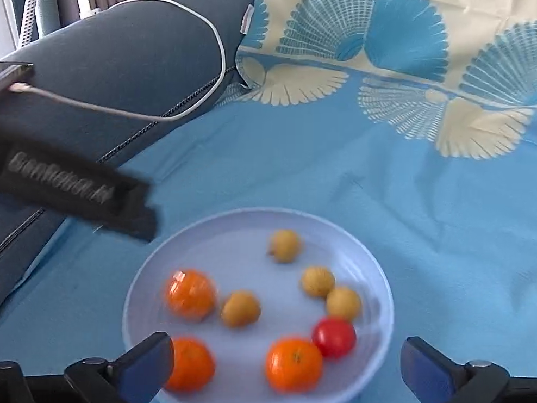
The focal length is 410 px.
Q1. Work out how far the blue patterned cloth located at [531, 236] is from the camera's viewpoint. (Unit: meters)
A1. Around 0.354m

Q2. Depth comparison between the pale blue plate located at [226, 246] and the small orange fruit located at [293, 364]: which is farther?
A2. The pale blue plate

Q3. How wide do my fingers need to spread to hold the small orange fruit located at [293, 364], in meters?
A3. Around 0.037m

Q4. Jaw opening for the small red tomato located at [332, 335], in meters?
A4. Around 0.028m

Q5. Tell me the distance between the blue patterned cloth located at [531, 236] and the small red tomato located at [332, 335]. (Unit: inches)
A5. Around 9.4in

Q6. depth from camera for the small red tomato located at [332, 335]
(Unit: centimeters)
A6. Around 26.8cm

